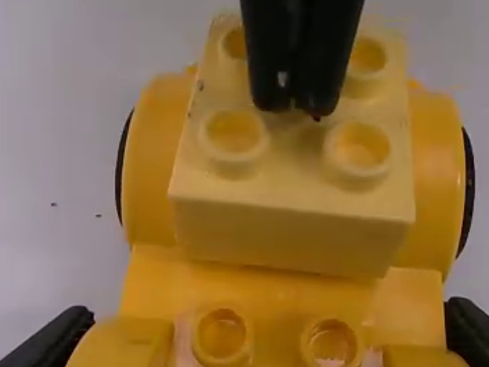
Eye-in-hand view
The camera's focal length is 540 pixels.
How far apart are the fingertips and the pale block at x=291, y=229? Approx. 31 millimeters.
